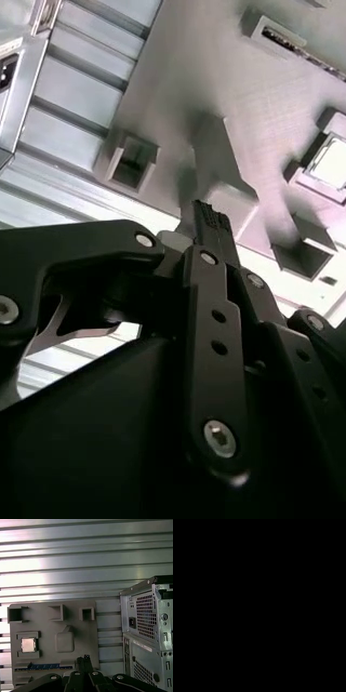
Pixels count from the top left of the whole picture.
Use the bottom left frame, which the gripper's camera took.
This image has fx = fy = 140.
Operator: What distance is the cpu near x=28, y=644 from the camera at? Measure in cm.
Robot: ~33.3cm.
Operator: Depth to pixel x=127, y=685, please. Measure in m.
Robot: ~0.097m.
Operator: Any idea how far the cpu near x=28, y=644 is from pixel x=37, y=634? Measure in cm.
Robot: ~3.2cm.
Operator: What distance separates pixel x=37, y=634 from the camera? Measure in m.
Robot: ~0.338m.
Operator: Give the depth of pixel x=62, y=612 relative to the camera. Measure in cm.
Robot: ~31.7cm.
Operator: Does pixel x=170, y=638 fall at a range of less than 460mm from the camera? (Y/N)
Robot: Y.
